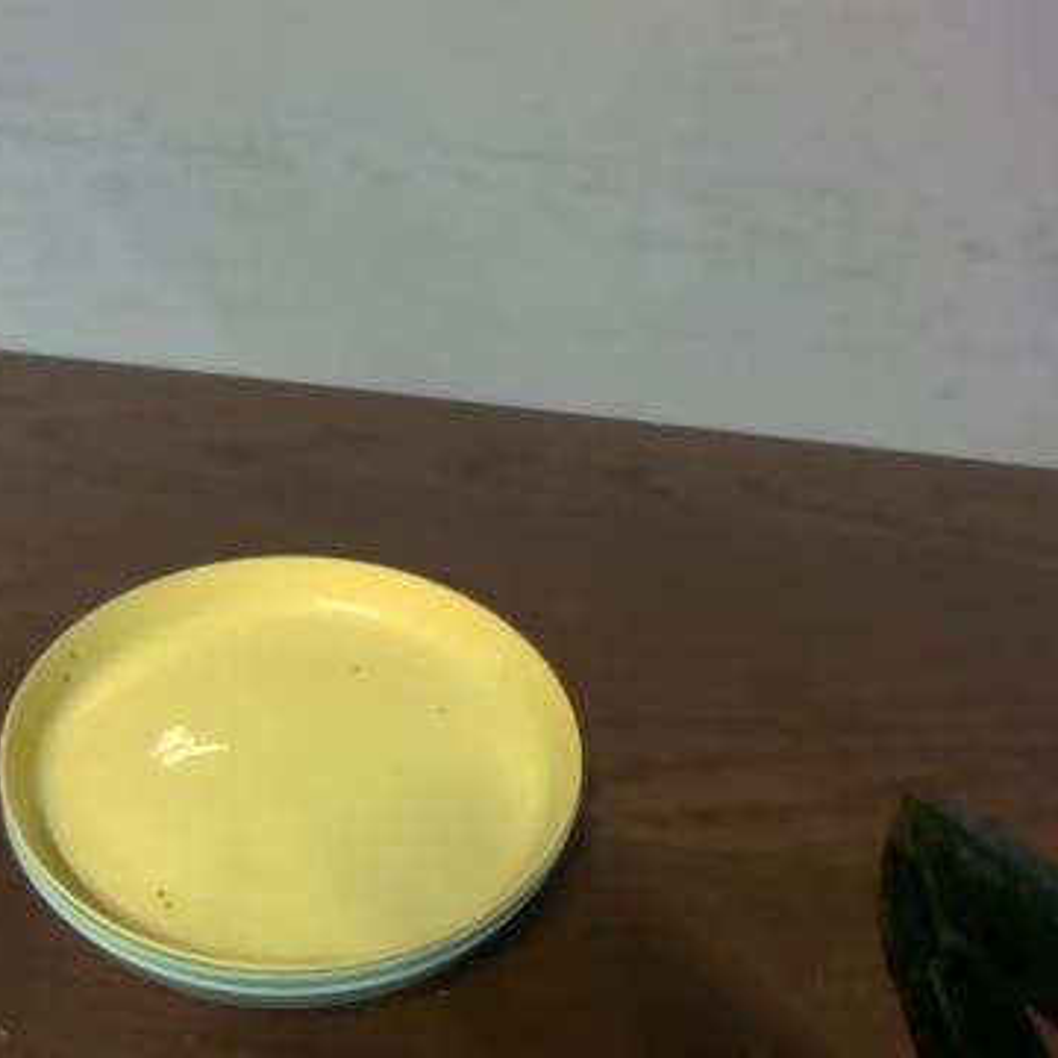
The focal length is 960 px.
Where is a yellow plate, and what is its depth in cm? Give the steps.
Position in the image: (289, 747)
Edges: (1, 765), (580, 765)
Apparent size = 580 - 1 = 579 px
Real size ~ 18.3 cm
Distance from the camera = focal length * real size / apparent size = 960 * 18.3 / 579 = 30.3 cm
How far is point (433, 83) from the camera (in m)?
0.527
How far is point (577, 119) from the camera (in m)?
0.527
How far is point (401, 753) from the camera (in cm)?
33.0
